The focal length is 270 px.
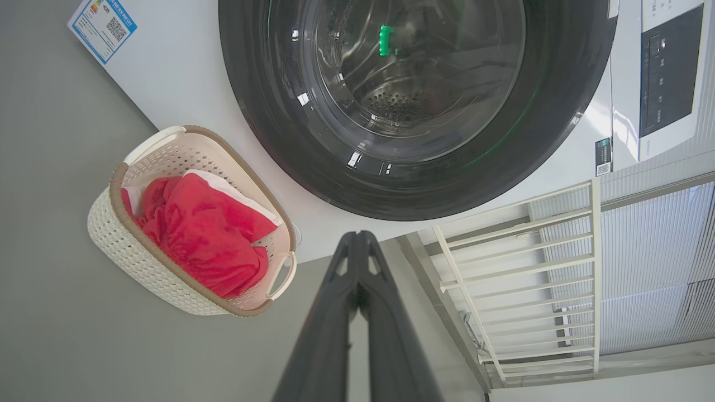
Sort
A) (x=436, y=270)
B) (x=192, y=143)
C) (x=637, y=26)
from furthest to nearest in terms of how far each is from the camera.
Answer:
(x=436, y=270) → (x=192, y=143) → (x=637, y=26)

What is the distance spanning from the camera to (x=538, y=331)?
6.687 feet

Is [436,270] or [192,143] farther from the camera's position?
[436,270]

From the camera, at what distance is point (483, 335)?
2126mm

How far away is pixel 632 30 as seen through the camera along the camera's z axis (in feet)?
1.08

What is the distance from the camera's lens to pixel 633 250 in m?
1.65

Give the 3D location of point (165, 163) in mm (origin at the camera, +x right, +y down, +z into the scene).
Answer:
(-324, -85, 445)

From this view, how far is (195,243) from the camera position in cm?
40.1

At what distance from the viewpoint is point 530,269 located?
5.784 feet

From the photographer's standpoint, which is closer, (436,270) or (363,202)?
(363,202)

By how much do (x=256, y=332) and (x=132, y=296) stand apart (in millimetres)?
262

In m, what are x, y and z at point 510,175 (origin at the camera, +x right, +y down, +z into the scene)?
(0.231, -0.059, 0.411)

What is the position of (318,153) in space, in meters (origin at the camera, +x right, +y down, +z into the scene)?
(-0.069, -0.105, 0.470)

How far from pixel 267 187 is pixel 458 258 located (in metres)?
1.62

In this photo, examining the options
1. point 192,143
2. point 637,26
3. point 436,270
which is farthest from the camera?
point 436,270

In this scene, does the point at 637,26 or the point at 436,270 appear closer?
the point at 637,26

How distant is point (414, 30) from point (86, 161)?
0.52 meters

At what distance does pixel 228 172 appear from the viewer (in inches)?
19.71

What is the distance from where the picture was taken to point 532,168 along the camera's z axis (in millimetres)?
384

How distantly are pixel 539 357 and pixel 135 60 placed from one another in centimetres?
288.7

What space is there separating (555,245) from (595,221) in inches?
11.10

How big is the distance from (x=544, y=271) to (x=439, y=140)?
1.77 meters

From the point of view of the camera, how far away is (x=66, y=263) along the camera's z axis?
1.101ft
